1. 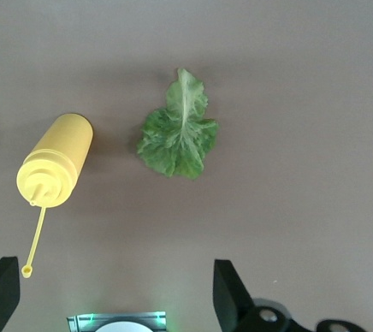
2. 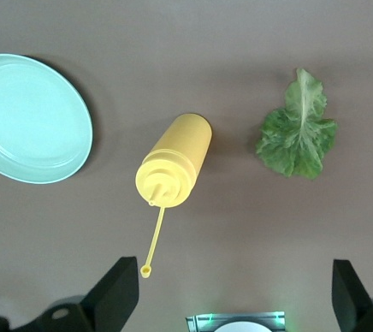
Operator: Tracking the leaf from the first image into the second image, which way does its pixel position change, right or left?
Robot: right
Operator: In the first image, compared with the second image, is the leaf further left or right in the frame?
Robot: left
